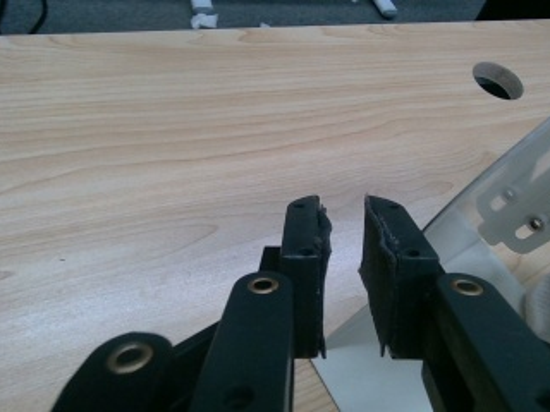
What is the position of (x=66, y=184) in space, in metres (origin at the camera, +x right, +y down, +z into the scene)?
(-0.115, -0.012, 0.216)

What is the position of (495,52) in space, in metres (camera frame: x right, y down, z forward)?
(0.215, -0.150, 0.345)

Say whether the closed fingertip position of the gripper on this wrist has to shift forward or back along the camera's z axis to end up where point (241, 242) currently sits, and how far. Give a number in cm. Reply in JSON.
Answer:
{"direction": "forward", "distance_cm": 9.8}

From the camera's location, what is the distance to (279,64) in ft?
0.958

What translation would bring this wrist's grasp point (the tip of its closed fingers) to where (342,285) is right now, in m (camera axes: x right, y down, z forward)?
(0.019, 0.037, 0.092)

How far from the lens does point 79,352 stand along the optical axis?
17.4 cm

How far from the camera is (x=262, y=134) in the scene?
252mm

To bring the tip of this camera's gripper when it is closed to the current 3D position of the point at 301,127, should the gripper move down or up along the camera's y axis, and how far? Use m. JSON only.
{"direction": "up", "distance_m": 0.062}

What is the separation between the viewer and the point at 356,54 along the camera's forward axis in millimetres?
313

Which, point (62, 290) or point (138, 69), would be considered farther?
point (138, 69)

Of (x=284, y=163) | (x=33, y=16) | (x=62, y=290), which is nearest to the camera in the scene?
(x=62, y=290)

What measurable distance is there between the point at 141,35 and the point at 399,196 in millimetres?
224

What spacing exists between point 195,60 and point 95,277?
0.559 ft

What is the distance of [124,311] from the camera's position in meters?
0.185

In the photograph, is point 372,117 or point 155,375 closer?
point 155,375

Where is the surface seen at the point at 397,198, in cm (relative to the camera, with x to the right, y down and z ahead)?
(8.1, -0.5, 24.0)

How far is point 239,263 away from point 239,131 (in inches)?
3.69

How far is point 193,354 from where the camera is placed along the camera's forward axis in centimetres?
6.7

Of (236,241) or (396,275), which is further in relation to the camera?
(236,241)

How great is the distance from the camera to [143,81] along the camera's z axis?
0.263 m

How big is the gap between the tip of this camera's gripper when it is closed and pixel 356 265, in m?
0.107

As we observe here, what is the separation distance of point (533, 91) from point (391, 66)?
0.139 meters

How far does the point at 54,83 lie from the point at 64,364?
177mm

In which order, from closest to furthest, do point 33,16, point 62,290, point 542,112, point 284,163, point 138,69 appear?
point 62,290 < point 284,163 < point 138,69 < point 542,112 < point 33,16

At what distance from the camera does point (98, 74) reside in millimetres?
261

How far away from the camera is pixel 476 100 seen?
11.93 inches

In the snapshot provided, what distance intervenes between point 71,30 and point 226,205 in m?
1.268
